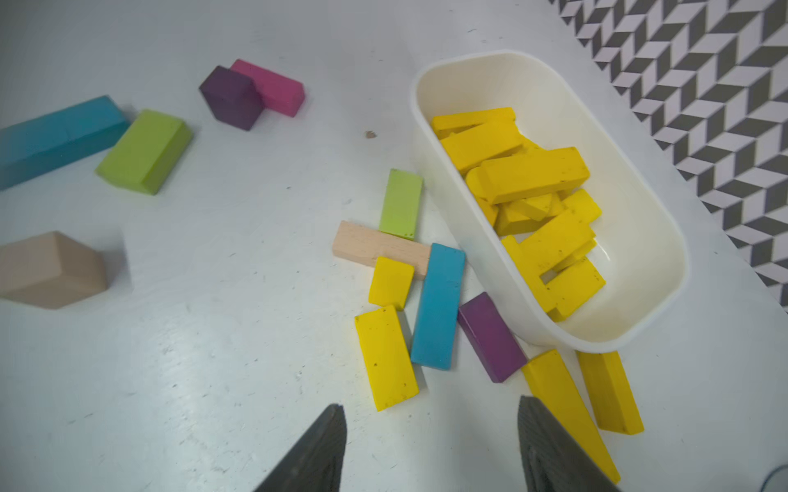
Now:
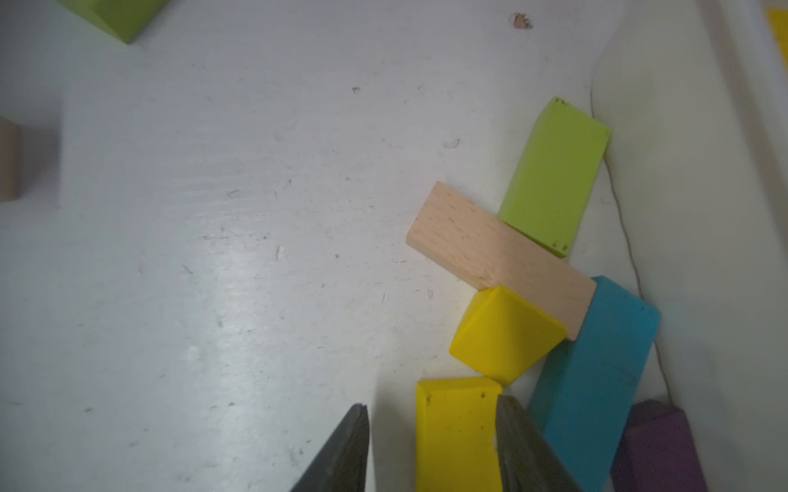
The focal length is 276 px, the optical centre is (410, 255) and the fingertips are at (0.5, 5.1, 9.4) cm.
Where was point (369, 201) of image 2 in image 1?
[308, 240]
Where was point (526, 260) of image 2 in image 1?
[394, 245]
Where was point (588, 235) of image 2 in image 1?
[429, 228]
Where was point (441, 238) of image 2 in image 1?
[349, 245]
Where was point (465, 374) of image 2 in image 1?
[378, 308]
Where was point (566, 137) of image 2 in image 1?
[399, 186]
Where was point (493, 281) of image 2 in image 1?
[378, 257]
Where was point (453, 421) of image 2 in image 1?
[372, 325]
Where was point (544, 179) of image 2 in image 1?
[393, 207]
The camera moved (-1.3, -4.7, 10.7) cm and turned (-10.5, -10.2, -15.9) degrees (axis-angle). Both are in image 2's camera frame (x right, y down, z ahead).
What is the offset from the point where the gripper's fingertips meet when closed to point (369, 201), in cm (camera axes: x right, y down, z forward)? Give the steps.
In image 1: (308, 240)
Lens distortion: small
Without the rotation = (308, 240) rotated by (10.5, 10.2, 15.9) degrees = (373, 170)
Shift in y = 170 − 201 = -31 px
Pixels from centre = 170 − 255 = -85 px
Depth = (focal length × move down − pixels from centre × move ahead) / shift = (276 × (-4.7) − (-85) × 10.7) / (-31) = (-1297.2 − (-909.5)) / (-31) = -387.7 / (-31) = 12.5 cm
Right of the camera ≈ -1.9 cm
Down from the camera ≈ -2.3 cm
Offset = (right, down, depth) − fingertips = (-1.9, -2.3, 12.5) − (0.5, 5.1, 9.4) = (-2.4, -7.4, 3.1) cm
If I closed now, would that point be between the fingertips? no
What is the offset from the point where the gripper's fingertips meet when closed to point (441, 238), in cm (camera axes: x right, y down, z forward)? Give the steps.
In image 1: (349, 245)
Lens distortion: small
Without the rotation = (349, 245) rotated by (10.5, 10.2, 15.9) degrees = (410, 185)
Shift in y = 185 − 238 = -53 px
Pixels from centre = 185 − 255 = -70 px
Depth = (focal length × move down − pixels from centre × move ahead) / shift = (276 × (-4.7) − (-70) × 10.7) / (-53) = (-1297.2 − (-749)) / (-53) = -548.2 / (-53) = 10.3 cm
Right of the camera = (x − centre x) × depth / focal length = (441 − 410) × 10.3 / 276 = 1.2 cm
Down from the camera = (y − centre y) × depth / focal length = (238 − 255) × 10.3 / 276 = -0.6 cm
Offset = (right, down, depth) − fingertips = (1.2, -0.6, 10.3) − (0.5, 5.1, 9.4) = (0.7, -5.7, 0.9) cm
If I closed now, would that point be between the fingertips? no
